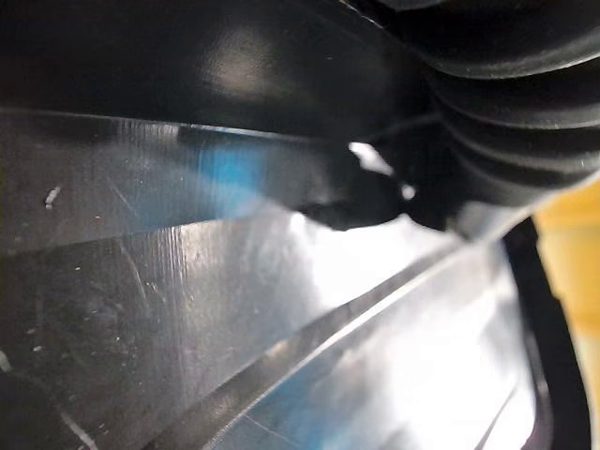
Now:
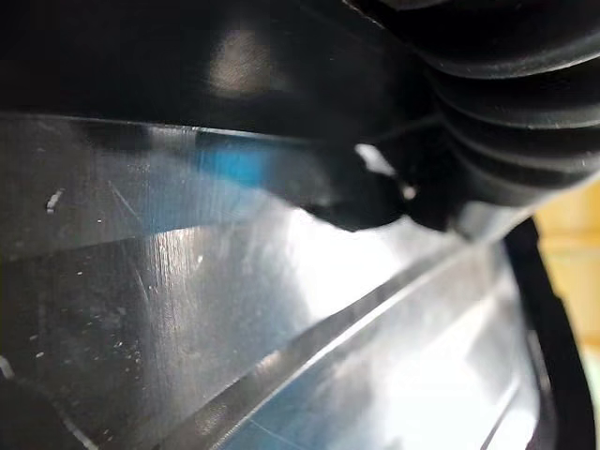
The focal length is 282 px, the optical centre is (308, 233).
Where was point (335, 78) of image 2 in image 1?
on the gripper
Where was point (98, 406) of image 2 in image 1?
moved
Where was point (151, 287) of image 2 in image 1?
moved
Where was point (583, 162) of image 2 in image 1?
on the gripper
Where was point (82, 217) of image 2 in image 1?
moved
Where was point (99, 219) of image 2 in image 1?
moved
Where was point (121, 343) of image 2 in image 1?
moved
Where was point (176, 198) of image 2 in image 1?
moved
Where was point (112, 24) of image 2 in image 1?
on the gripper
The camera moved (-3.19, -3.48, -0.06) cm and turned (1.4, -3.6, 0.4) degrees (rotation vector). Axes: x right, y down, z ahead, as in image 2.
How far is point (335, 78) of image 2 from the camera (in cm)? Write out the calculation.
Match in image 1: it moves with the camera, so can't triangulate
Depth ≈ 7.6 cm
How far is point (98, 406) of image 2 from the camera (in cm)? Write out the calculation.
Match in image 1: it moved, so can't triangulate
Depth ≈ 6.6 cm
